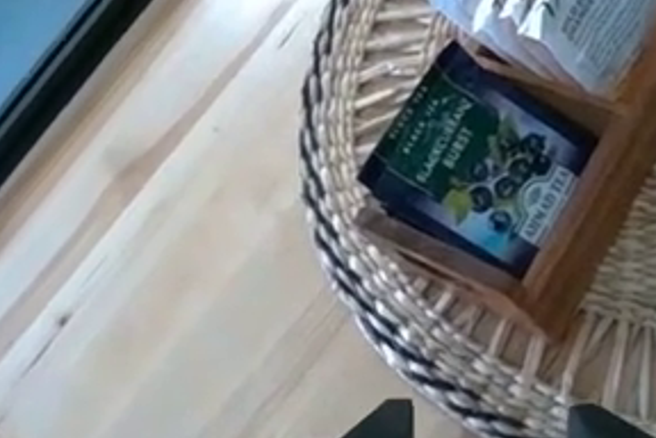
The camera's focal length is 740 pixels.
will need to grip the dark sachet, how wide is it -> Roughly 7.1 cm
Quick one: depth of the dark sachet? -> Roughly 28.2 cm
